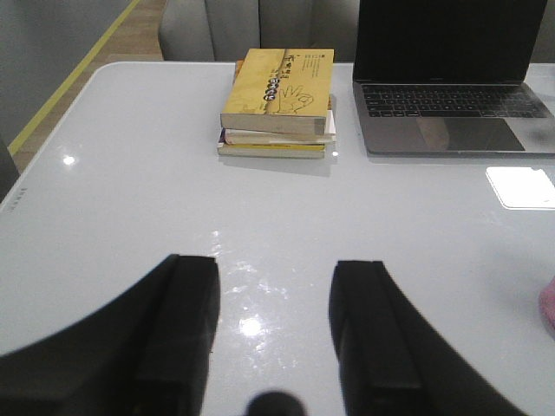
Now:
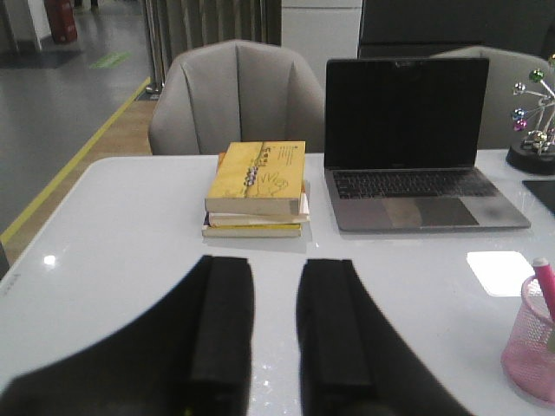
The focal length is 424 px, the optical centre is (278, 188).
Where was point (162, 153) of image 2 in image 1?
[174, 58]
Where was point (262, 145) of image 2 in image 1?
[284, 52]
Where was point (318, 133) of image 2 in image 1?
[347, 37]
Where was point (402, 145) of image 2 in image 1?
[445, 55]
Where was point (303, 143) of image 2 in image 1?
[331, 51]
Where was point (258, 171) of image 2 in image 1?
[280, 83]
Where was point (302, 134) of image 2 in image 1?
[328, 38]
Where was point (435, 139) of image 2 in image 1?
[483, 49]
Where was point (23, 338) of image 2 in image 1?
[33, 257]
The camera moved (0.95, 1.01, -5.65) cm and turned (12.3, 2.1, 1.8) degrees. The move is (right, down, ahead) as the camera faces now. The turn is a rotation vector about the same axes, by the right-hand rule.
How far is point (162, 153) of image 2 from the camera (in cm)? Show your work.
Match in image 1: (174, 58)
Lens distortion: small
With the camera's turn undone = (174, 58) rotated by (-12.3, -2.1, -1.8) degrees = (159, 155)
Shift in x = 159 - 162 = -3 px, too small to triangulate
Depth ~ 104.4 cm
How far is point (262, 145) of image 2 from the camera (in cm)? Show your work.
Match in image 1: (284, 52)
Lens distortion: small
With the camera's turn undone = (284, 52) rotated by (-12.3, -2.1, -1.8) degrees = (266, 147)
Shift in x = 266 - 262 = 4 px, too small to triangulate
Depth ~ 80.6 cm
